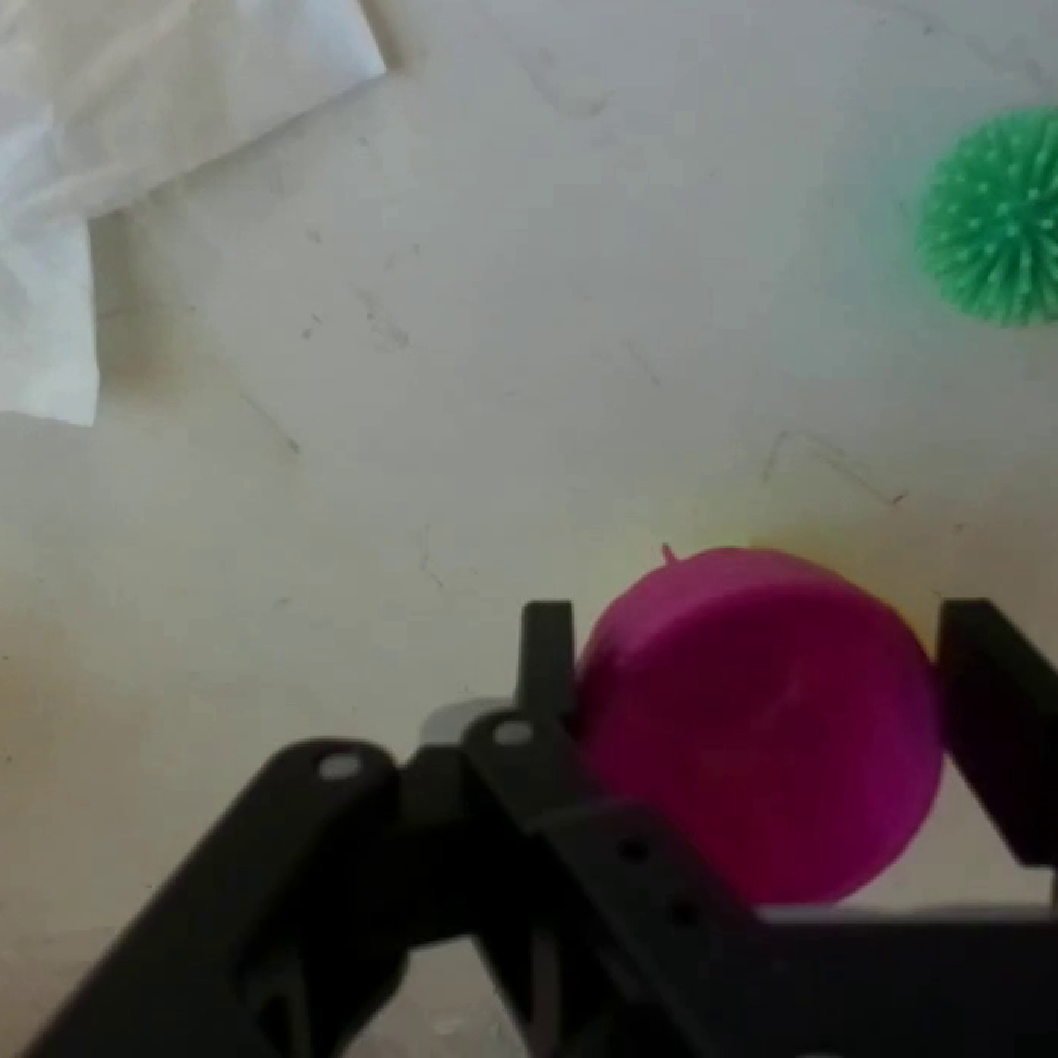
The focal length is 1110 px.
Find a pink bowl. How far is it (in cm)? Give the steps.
Position in the image: (765, 738)
Opposite edges: (622, 593), (915, 835)
Size in the image = √((915 − 622)² + (835 − 593)²) = 380 px
Physical size ≈ 6.3 cm
Distance = focal length × physical size ÷ size in the image = 1110 × 6.3 ÷ 380 = 18.4 cm
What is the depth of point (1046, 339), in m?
0.230
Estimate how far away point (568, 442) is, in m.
0.227
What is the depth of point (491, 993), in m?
0.282
